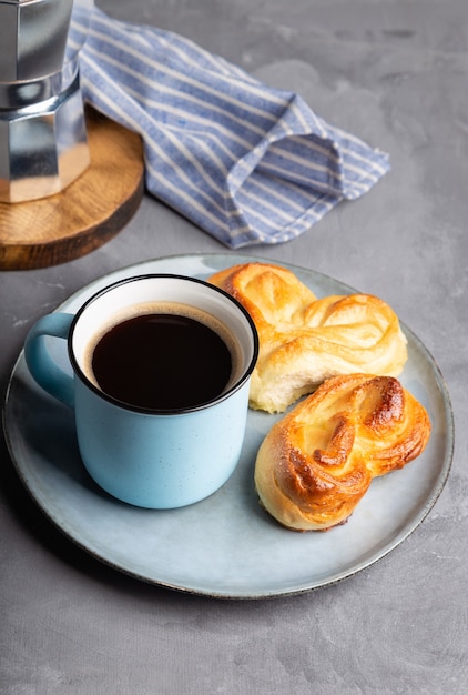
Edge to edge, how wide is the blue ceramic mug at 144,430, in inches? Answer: 3.5 in
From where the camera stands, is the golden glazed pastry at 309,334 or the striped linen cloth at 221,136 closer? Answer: the golden glazed pastry
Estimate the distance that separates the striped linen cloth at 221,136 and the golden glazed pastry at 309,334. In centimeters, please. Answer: 21.1 cm
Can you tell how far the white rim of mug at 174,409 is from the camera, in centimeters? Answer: 66.8 cm
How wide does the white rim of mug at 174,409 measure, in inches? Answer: 3.2 in
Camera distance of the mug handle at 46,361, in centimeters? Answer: 71.9 cm
